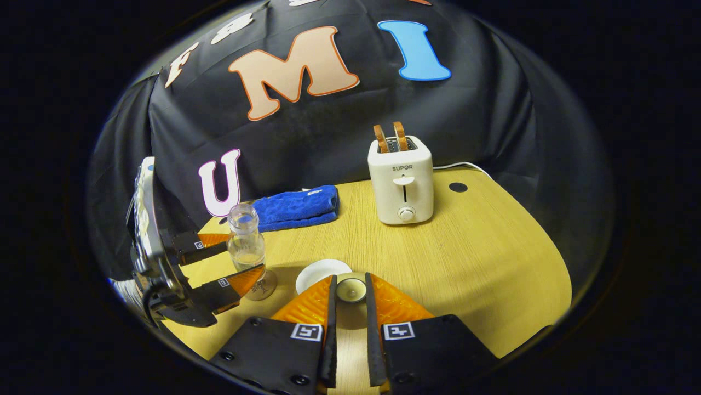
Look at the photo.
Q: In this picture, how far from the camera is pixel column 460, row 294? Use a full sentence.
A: The picture puts pixel column 460, row 294 at a depth of 188 mm.
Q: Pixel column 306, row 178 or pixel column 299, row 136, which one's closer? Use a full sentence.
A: Of pixel column 299, row 136 and pixel column 306, row 178, the shallower in depth is pixel column 299, row 136.
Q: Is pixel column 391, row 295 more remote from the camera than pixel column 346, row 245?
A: No
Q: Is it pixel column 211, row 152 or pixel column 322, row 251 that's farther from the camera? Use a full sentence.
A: As for pixel column 211, row 152 and pixel column 322, row 251, the farther away is pixel column 211, row 152.
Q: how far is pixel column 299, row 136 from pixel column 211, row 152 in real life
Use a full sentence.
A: The vector from pixel column 211, row 152 to pixel column 299, row 136 has a length of 419 mm.
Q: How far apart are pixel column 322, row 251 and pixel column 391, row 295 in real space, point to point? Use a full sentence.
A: Pixel column 322, row 251 and pixel column 391, row 295 are 265 mm apart.
